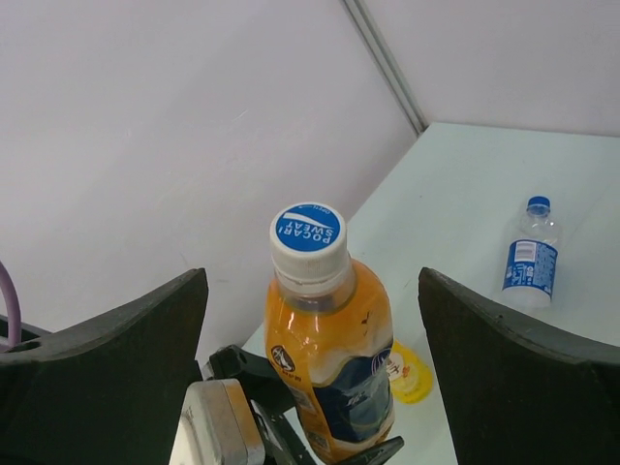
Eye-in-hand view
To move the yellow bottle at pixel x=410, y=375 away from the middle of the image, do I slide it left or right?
Right
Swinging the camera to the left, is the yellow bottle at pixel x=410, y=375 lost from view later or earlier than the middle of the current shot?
Earlier
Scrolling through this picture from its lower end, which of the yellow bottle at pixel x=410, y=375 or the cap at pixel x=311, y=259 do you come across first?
The yellow bottle
